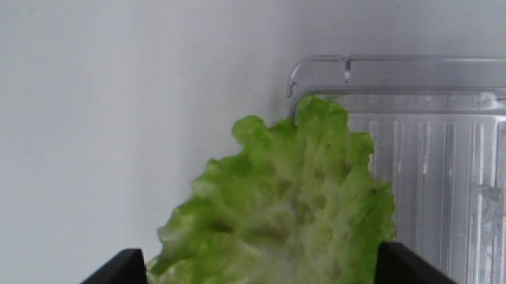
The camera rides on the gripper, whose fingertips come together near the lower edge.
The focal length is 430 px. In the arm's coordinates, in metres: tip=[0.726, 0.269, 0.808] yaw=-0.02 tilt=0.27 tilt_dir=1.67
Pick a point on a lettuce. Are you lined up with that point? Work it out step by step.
Lettuce: at (260, 277)
Where the gripper would land: (258, 260)
Offset right in the picture ≈ 0.001 m
Offset up in the picture ≈ -0.006 m
Picture right, in the arm's axes = (cos(yaw), sin(yaw)) = (cos(-0.02), sin(-0.02)) = (1.000, -0.020)
Picture up, in the arm's axes = (-sin(yaw), cos(yaw)) = (0.020, 1.000)
Move = offset right × picture right + offset up × picture up = 0.001 × (1.000, -0.020) + (-0.006) × (0.020, 1.000) = (0.001, -0.006) m
New position = tip + move = (0.726, 0.269) + (0.001, -0.006) = (0.727, 0.263) m
Length of the move = √(0.001² + (-0.006)²) = 0.006 m
Lined up (within 0.02 m)? 0.006 < 0.02, so yes
